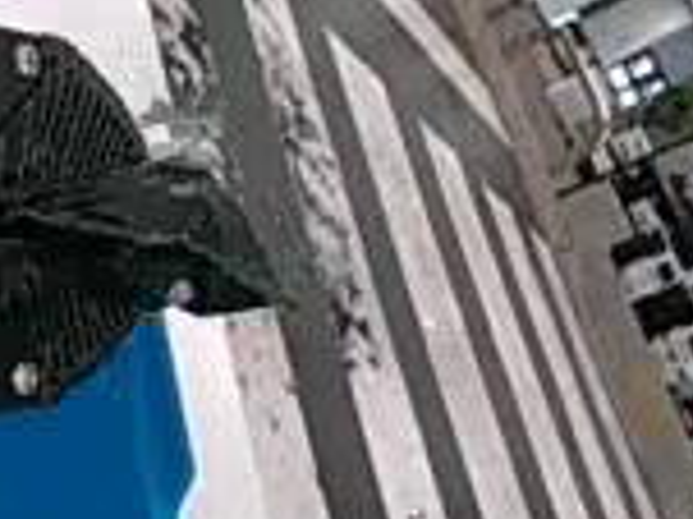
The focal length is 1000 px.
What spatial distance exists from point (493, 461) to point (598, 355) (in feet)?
10.765

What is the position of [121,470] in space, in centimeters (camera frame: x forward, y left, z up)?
(31.1, 6.6, -6.3)

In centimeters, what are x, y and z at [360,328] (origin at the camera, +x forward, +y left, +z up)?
(280.2, -4.7, -19.0)

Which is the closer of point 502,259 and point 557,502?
point 557,502

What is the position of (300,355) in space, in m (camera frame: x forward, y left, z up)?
(2.440, 0.102, -0.230)

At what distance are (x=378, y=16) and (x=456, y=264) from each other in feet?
5.175

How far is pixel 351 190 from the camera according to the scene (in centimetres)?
307.7

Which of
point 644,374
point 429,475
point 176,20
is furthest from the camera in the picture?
point 644,374

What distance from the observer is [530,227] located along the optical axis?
6.169 m

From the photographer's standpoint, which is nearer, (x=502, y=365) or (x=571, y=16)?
(x=502, y=365)

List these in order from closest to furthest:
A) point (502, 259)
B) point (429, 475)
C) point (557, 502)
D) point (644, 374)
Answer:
point (429, 475) → point (557, 502) → point (502, 259) → point (644, 374)

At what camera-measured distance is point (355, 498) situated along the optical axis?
2.406 m

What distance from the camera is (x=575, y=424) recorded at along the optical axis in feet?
16.249

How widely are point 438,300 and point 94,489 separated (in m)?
3.186

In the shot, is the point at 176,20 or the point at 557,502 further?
the point at 557,502

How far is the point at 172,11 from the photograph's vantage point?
8.626 ft

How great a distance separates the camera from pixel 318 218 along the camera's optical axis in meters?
2.785

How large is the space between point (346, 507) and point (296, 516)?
24.5cm

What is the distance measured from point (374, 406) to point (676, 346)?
20.913 feet

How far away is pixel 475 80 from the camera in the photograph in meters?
6.696

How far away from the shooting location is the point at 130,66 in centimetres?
56.4

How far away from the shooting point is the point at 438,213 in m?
3.943

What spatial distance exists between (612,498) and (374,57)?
253.0 cm
